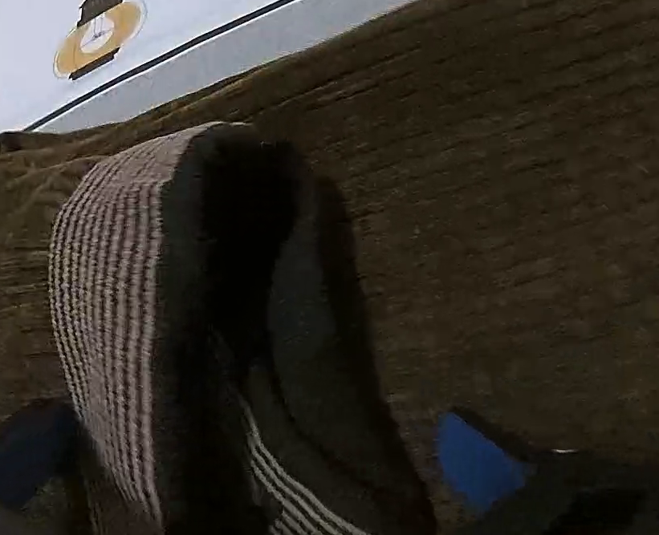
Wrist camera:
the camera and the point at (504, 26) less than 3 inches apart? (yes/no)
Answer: No.
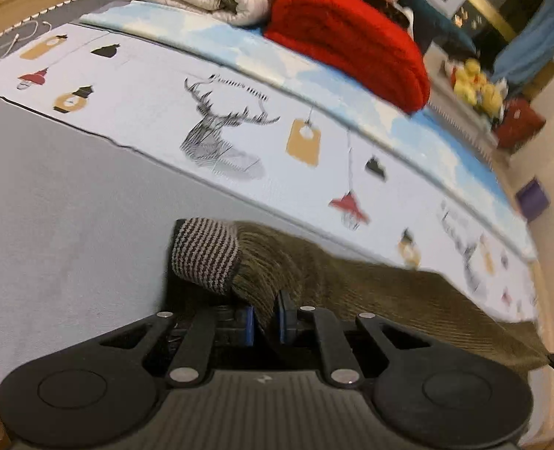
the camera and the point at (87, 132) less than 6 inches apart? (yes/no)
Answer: No.
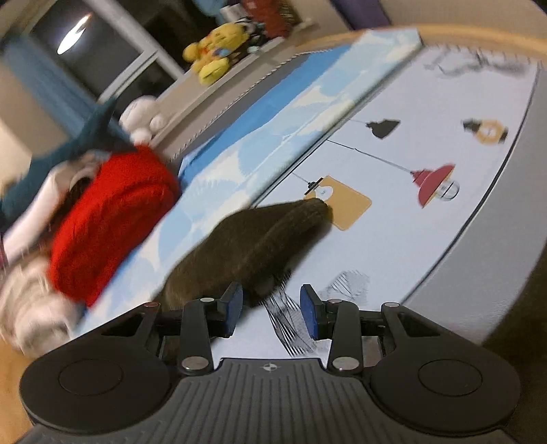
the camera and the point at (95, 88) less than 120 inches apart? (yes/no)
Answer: Yes.
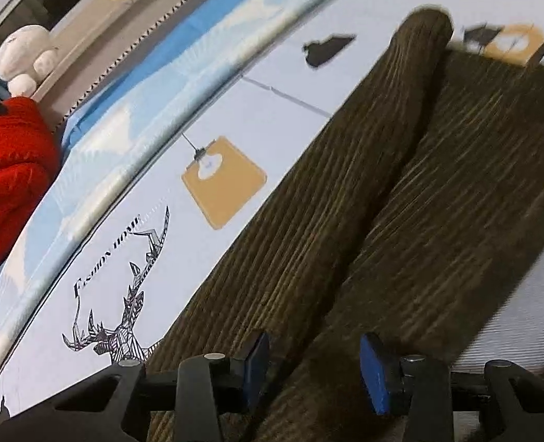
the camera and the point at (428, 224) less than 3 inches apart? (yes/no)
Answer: No.
